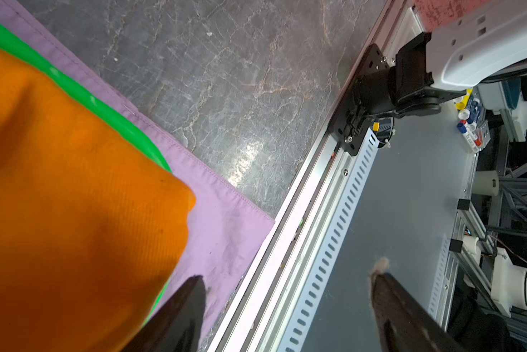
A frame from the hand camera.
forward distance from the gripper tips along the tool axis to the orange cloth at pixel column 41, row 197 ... 0.3 in
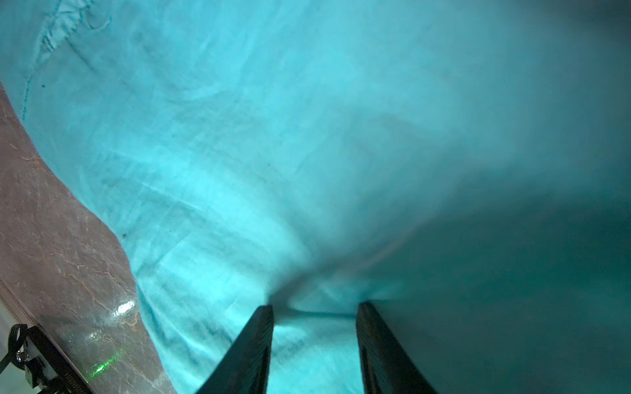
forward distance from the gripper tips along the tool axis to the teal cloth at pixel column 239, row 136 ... 1.3 in
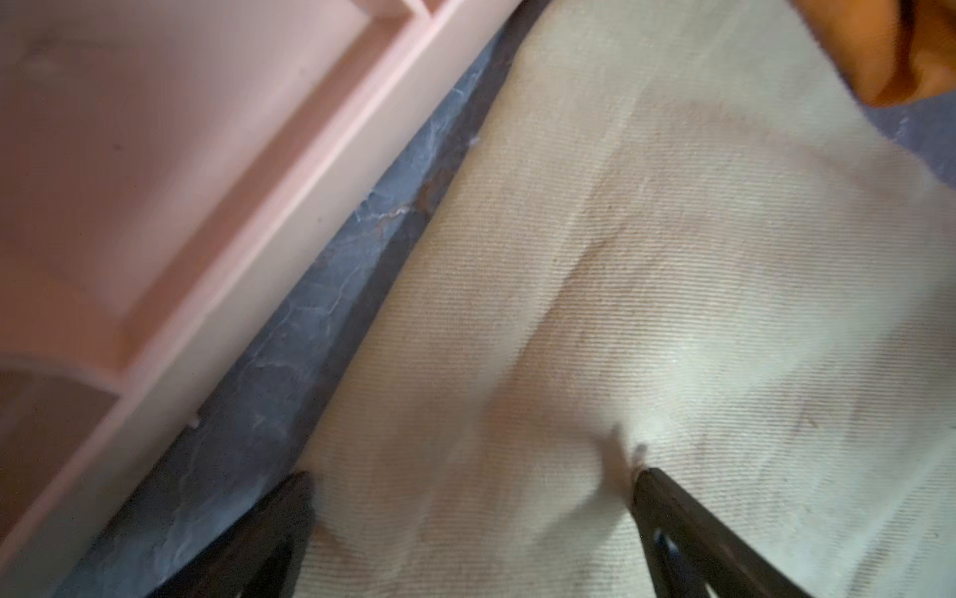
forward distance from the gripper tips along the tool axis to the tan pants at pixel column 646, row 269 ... 1.2 in
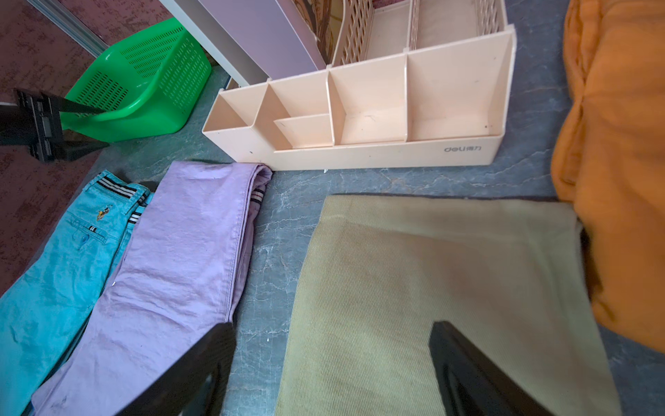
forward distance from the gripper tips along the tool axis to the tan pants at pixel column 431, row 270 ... 4.1 in
